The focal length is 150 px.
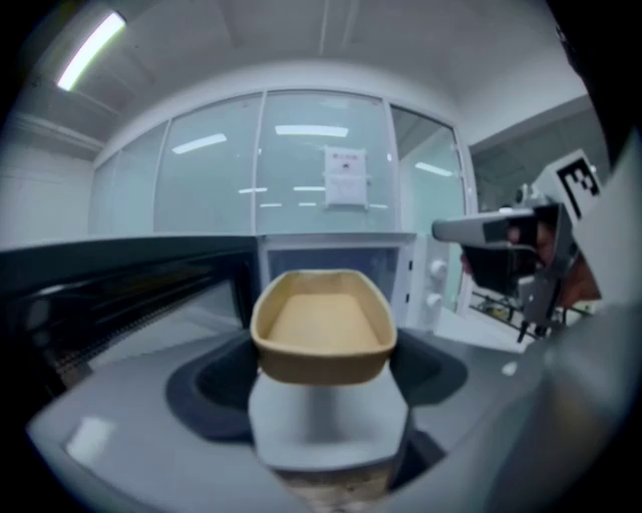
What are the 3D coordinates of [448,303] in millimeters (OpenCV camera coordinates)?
(1452, 524, 1394)

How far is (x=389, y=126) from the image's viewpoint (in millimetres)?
983

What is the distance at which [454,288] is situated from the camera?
132.0cm

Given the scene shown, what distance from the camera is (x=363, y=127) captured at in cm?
98.1

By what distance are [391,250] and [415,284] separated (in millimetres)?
92

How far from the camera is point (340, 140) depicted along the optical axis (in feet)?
3.22

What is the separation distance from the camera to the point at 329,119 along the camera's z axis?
952 mm

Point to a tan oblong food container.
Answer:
[322,323]

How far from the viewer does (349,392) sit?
0.18 metres

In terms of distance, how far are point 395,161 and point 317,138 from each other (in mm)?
639

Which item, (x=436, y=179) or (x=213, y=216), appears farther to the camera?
(x=436, y=179)

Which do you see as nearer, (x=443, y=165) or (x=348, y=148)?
(x=348, y=148)

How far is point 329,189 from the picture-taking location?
1018 millimetres

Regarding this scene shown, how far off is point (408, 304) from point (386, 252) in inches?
5.21

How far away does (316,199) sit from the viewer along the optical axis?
1023 mm

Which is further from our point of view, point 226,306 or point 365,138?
point 365,138

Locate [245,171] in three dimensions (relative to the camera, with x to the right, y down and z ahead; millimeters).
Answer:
(-562, -631, 955)

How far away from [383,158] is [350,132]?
333 millimetres
